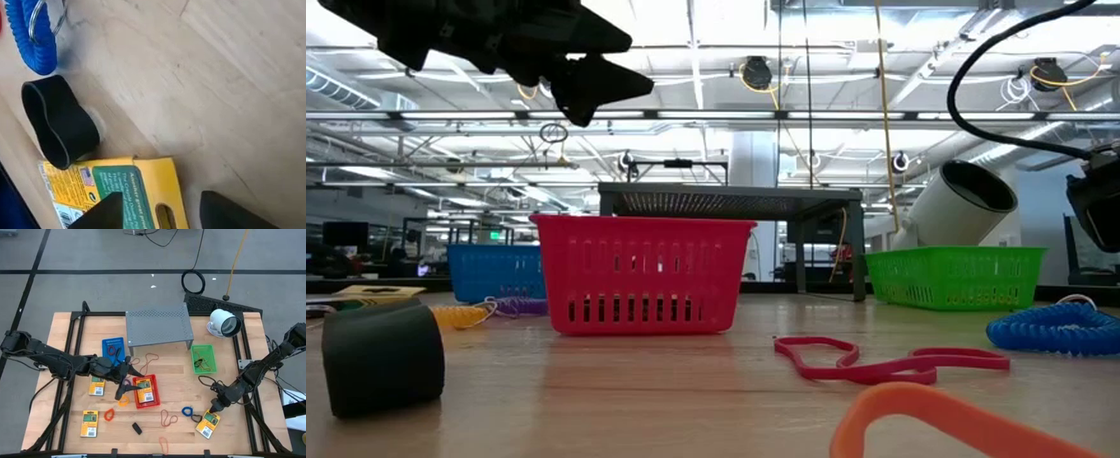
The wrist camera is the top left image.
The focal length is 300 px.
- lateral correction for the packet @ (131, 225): Left.
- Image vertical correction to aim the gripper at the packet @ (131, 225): Down.
